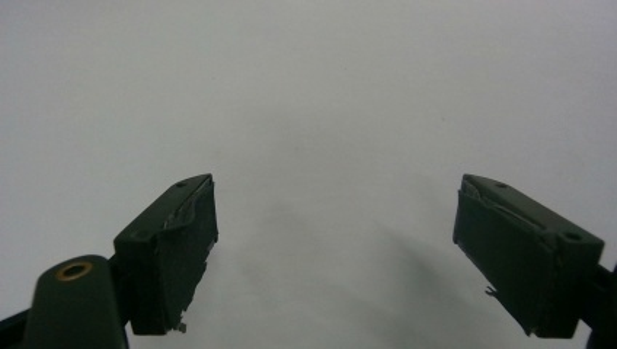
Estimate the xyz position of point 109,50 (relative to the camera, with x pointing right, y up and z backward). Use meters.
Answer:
(-0.106, 0.067, -0.168)

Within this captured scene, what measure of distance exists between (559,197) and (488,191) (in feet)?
0.27

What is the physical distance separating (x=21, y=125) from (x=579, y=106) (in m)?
0.27

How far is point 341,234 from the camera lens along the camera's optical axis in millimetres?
120

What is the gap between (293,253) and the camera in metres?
0.12

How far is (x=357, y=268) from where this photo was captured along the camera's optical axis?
11.3 centimetres

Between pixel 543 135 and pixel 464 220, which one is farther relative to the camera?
pixel 543 135

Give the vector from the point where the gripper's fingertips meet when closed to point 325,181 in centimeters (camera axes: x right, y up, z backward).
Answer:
(-0.2, 0.4, -1.9)

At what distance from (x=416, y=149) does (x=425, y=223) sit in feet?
0.12

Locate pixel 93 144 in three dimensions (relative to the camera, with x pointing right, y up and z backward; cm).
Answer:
(-9.2, 1.3, -13.6)

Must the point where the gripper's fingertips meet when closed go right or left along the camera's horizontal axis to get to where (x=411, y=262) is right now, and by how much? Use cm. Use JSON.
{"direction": "right", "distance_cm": 2.9}

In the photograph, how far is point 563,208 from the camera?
0.430 feet

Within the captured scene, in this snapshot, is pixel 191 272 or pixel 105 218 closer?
pixel 191 272

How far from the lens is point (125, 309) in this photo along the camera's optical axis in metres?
0.06

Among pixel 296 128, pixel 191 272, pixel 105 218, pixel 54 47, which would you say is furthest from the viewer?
pixel 54 47

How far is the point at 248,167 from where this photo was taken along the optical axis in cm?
13.3

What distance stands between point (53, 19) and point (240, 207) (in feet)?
0.54

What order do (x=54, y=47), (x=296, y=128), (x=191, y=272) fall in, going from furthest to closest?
(x=54, y=47)
(x=296, y=128)
(x=191, y=272)

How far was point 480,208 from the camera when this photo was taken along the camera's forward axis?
3.16 inches

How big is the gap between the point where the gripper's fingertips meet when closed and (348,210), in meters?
0.02

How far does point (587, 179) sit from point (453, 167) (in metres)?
0.06

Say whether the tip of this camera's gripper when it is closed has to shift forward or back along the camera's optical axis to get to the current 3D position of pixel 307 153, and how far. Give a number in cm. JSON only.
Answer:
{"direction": "forward", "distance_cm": 2.6}

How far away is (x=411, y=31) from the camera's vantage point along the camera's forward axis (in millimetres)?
192

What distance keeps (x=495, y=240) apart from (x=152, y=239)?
77 millimetres

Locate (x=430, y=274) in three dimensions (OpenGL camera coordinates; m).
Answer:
(0.044, -0.036, -0.113)

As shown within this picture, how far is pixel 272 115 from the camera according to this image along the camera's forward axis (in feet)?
0.49

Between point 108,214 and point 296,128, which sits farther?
point 296,128
